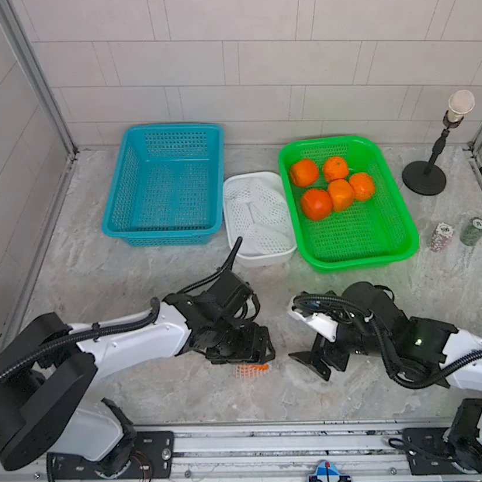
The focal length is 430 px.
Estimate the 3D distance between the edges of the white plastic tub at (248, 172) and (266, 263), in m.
0.236
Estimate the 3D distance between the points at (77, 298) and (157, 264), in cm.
18.2
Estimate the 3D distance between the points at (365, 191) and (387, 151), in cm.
21.8
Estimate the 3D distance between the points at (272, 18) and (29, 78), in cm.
60.4
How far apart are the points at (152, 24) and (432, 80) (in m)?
0.707
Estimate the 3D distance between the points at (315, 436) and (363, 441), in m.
0.085
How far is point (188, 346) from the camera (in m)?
0.625
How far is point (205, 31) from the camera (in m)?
0.992
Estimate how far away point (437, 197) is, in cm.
111.2
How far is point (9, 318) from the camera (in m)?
0.941
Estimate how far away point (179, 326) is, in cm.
59.1
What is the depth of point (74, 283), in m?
0.949
